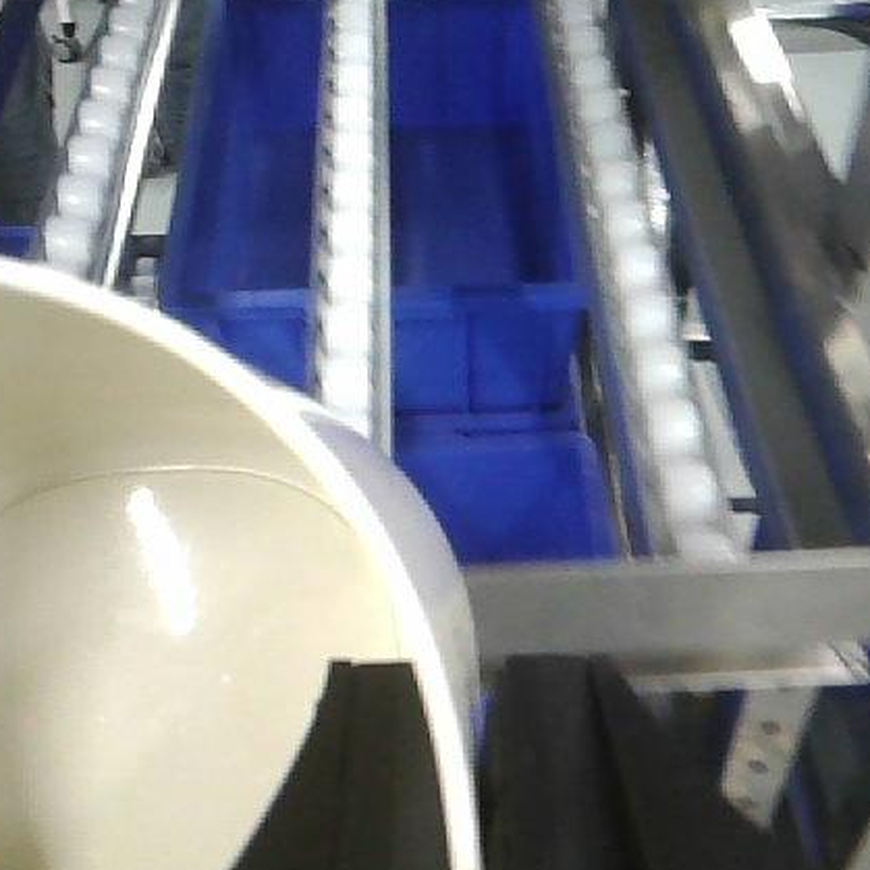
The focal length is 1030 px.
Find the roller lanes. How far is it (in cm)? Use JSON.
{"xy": [347, 214], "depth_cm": 54.5}
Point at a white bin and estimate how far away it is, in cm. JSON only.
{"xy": [75, 675], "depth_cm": 17.5}
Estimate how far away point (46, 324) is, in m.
0.133
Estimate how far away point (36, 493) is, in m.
0.173
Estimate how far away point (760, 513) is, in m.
0.484
